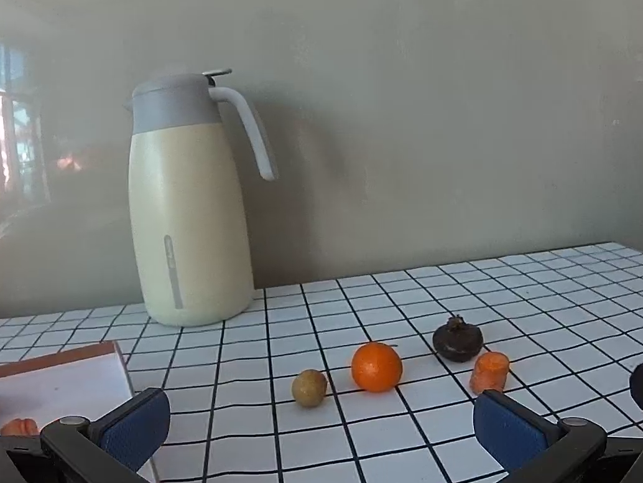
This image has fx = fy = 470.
The orange fruit at column 377, row 366 is roughly 39mm across.
From where the picture was taken, the orange fruit at column 377, row 366 is about 342mm away.
The segment joining the orange fruit at column 377, row 366 and the dark fruit at column 456, row 340 has a length of 81mm.
